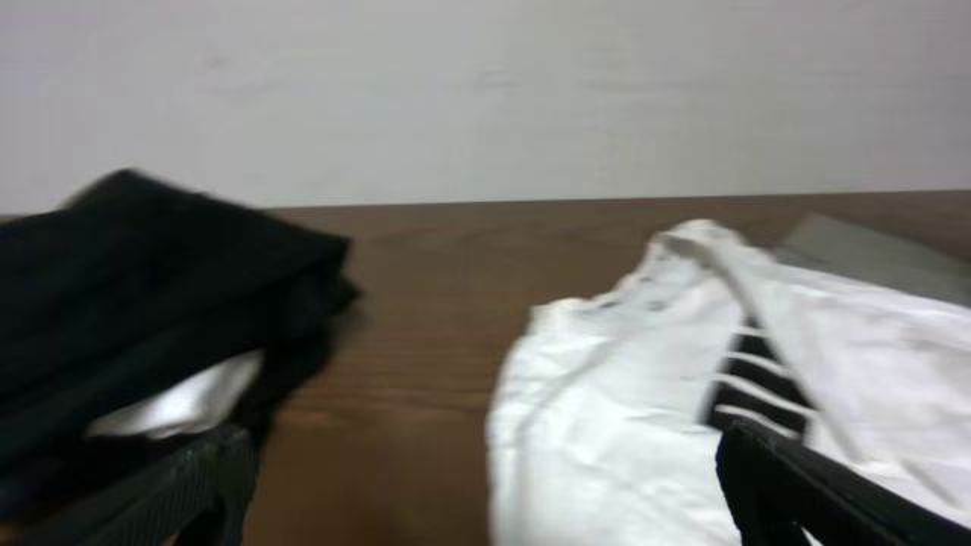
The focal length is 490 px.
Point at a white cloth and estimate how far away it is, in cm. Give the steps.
Pixel: (190, 408)
Opposite edges: (171, 387), (192, 432)
Apparent size = sqrt((192 - 171)^2 + (432 - 387)^2) = 50 px
True size: about 2.4 cm
Depth = focal length * true size / apparent size = 490 * 2.4 / 50 = 23.5 cm
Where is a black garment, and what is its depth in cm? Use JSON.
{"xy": [160, 281], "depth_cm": 27.9}
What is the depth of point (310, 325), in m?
0.324
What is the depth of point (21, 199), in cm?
58.1
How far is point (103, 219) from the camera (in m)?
0.293
